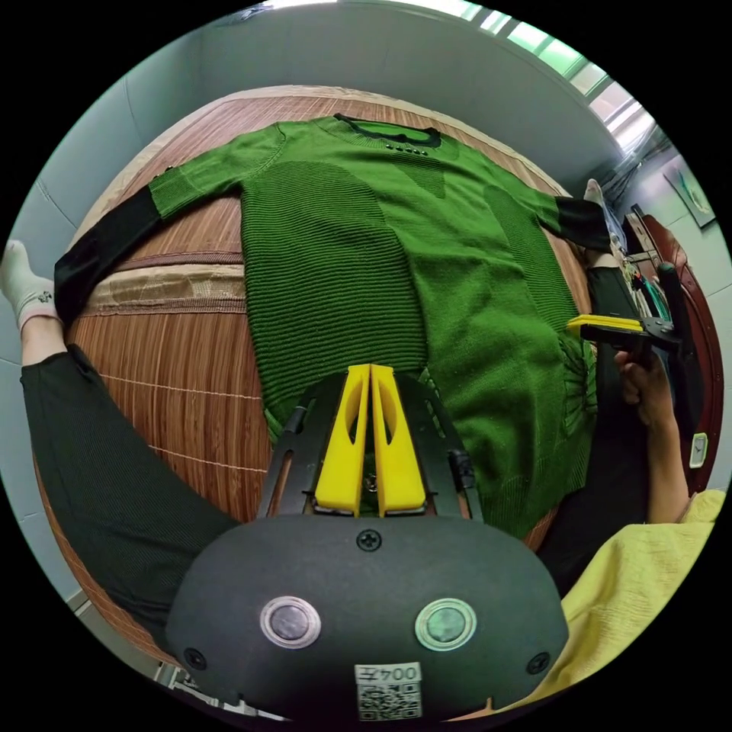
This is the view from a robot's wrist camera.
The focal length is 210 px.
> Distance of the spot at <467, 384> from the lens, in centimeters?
19.2 cm
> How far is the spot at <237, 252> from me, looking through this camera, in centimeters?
17.4 cm
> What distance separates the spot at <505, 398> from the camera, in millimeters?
197 mm
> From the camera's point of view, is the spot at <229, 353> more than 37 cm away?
No
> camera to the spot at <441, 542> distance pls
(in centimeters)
4.5 cm
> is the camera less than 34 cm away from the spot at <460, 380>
Yes
